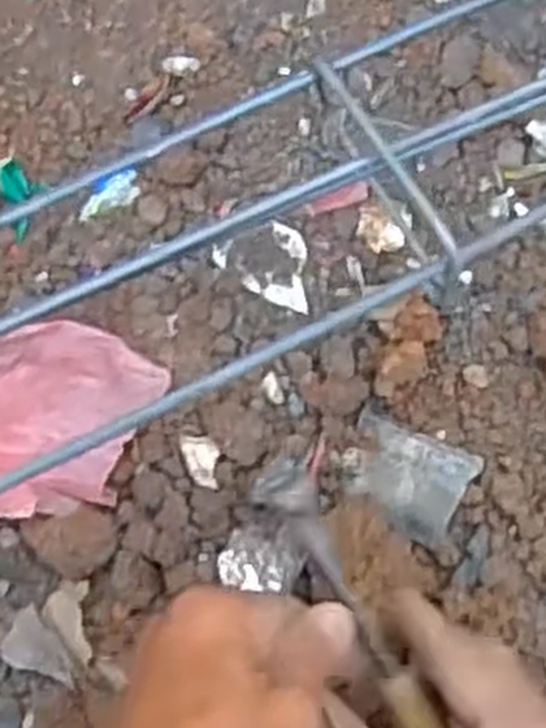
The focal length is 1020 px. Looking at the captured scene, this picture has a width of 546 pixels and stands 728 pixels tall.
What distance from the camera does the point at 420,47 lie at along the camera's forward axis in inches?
27.97

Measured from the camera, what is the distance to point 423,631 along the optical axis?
1.492ft

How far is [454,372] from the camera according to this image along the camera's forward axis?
0.653m

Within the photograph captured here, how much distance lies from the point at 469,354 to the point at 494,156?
0.485ft

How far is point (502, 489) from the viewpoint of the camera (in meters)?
0.632

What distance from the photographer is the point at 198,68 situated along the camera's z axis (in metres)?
0.703

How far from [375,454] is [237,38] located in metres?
0.307

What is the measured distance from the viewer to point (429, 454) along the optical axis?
2.079 ft

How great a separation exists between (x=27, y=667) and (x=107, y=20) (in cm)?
42.4

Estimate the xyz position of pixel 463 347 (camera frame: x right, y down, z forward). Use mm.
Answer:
(122, -11, 654)

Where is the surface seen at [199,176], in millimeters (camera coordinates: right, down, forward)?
(-50, -129, 694)

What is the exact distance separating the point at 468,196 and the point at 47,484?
330mm

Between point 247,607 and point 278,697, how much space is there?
4.1 centimetres

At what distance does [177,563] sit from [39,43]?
368mm

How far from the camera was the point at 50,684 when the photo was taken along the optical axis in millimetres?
609

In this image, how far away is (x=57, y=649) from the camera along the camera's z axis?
61.3 cm

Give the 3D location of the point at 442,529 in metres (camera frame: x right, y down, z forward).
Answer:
(0.101, 0.097, 0.620)

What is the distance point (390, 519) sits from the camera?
2.055 feet
